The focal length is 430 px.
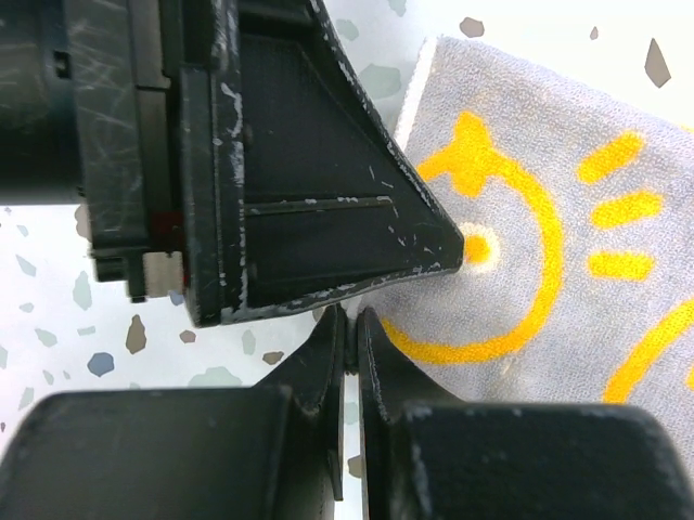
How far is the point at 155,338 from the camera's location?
0.683 feet

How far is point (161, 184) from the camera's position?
0.297 feet

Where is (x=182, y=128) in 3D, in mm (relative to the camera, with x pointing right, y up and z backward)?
(-33, 26, -81)

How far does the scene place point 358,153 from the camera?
11.4 cm

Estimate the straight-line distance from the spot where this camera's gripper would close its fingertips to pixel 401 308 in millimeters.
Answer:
20

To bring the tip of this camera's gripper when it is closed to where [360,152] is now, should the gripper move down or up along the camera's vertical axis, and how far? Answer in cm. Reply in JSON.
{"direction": "up", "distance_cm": 4.9}

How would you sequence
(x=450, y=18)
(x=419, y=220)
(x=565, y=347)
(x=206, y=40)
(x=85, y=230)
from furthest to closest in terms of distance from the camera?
(x=85, y=230)
(x=450, y=18)
(x=565, y=347)
(x=419, y=220)
(x=206, y=40)

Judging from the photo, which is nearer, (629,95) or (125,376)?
(629,95)

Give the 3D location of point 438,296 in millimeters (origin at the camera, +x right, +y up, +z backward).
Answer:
(30, -11, -156)

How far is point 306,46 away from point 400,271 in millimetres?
66

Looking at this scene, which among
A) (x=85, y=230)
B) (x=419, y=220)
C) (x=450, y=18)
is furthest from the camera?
(x=85, y=230)

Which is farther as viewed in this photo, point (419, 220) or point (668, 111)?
point (668, 111)

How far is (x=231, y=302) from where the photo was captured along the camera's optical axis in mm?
92

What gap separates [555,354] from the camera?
0.15 metres

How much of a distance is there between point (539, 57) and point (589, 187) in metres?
0.06

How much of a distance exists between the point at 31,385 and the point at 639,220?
0.29 meters

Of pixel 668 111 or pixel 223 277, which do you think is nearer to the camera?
pixel 223 277

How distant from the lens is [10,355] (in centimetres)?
22.5

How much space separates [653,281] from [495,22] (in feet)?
0.38

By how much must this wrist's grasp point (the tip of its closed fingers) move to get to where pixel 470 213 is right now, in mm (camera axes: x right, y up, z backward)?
(42, 37, -4)

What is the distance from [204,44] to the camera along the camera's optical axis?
0.08m

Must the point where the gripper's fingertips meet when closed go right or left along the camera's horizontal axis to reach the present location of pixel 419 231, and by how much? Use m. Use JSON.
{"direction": "right", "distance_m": 0.021}

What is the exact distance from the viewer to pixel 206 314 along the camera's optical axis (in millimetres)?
88

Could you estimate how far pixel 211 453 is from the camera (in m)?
0.03

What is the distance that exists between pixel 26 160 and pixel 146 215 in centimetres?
2.7

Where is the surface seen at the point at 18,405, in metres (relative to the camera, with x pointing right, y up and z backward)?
(-0.181, -0.075, -0.226)
